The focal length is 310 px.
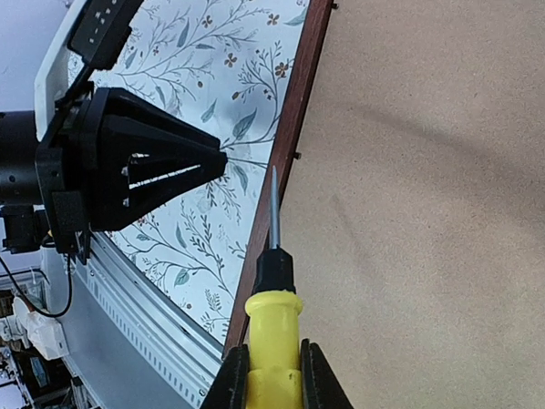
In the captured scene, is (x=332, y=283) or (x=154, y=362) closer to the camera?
(x=332, y=283)

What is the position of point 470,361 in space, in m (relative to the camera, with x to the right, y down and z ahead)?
(0.133, 0.106, 0.162)

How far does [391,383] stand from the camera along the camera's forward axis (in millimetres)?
194

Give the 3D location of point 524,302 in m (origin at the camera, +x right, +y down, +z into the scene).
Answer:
(0.157, 0.062, 0.143)

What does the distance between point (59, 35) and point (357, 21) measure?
0.187m

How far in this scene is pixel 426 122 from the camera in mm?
172

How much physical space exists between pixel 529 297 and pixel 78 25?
28.4 cm

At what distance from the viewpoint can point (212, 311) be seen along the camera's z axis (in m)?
0.300

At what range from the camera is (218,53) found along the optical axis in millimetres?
269

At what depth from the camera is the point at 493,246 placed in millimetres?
154

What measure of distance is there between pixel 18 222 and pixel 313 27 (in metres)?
0.510

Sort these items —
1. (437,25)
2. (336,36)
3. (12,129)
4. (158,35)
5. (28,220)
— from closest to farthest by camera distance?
(12,129)
(437,25)
(336,36)
(158,35)
(28,220)

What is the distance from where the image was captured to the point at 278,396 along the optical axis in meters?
0.073

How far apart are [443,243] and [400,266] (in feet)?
0.106

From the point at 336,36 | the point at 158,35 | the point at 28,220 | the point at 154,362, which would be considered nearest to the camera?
the point at 336,36

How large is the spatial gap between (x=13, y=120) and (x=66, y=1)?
603 millimetres

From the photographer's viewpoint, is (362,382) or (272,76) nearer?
(362,382)

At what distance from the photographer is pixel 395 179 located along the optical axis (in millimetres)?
187

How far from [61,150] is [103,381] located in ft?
2.052

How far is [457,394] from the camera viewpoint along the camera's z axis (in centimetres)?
16.6

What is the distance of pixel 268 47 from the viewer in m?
0.238

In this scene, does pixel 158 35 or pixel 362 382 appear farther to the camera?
pixel 158 35

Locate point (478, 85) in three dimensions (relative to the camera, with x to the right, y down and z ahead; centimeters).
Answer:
(12.5, -7.2, 15.1)
